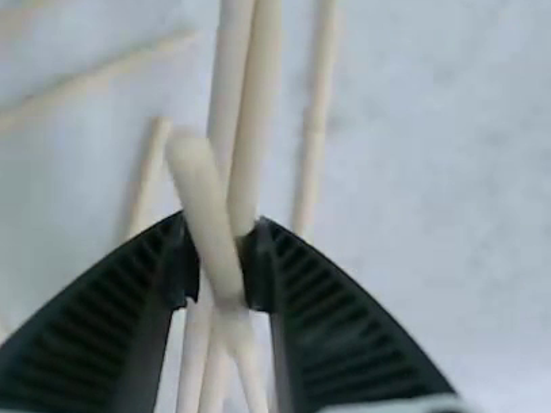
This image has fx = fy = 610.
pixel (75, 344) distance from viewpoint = 9.4 centimeters
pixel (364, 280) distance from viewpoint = 22.0 centimeters
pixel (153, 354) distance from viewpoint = 10.4 centimeters
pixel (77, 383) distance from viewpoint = 8.7 centimeters
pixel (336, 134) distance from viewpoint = 20.3 centimeters
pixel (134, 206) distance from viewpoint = 20.5 centimeters
